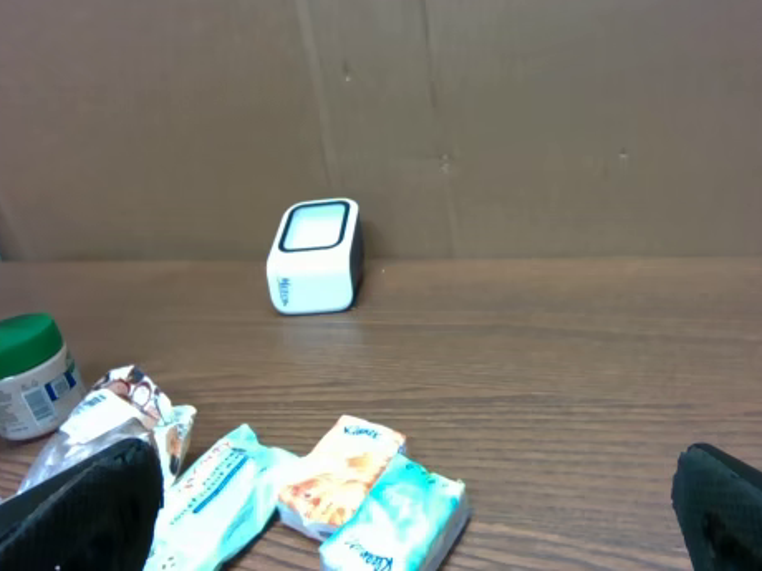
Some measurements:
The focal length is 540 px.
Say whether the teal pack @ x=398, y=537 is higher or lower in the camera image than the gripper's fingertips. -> lower
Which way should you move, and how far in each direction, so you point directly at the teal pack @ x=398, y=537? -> 12mm to the left, then 164mm down
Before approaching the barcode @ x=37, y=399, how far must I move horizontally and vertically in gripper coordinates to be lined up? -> 304mm to the left, then 195mm down
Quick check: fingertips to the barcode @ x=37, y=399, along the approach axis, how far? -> 265mm
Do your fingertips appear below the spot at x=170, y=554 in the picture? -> no
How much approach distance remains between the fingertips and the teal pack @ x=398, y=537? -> 119mm
